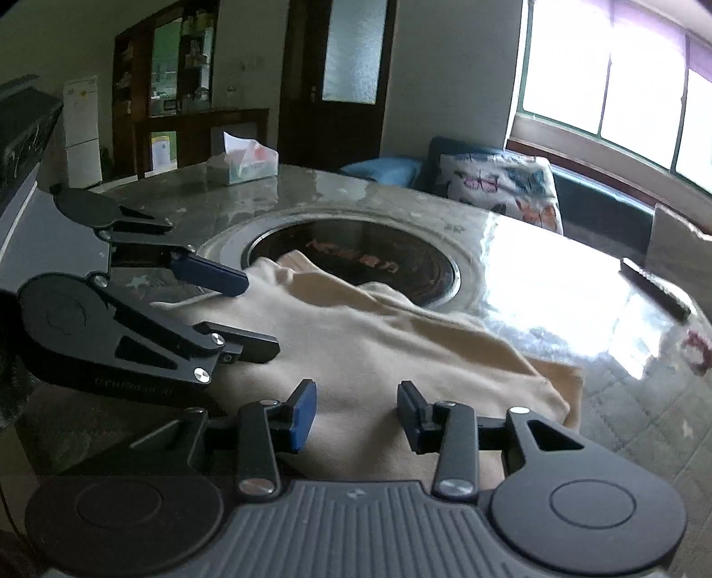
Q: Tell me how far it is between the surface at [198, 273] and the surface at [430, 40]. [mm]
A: Roughly 2122mm.
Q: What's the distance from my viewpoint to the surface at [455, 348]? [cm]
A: About 21.6cm.
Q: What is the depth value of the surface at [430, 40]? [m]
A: Around 1.603m.
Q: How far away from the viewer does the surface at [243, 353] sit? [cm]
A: About 17.3cm.
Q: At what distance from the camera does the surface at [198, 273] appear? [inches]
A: Somewhere near 7.7in.
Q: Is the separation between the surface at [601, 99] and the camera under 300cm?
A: Yes.
